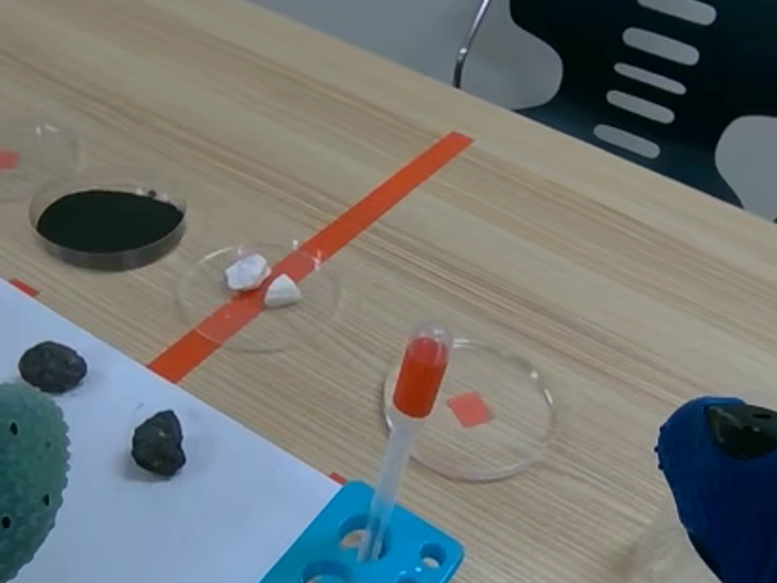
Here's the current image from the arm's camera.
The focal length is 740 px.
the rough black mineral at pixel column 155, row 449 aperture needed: 0.9 inches.
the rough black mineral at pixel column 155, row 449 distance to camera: 12.9 inches.
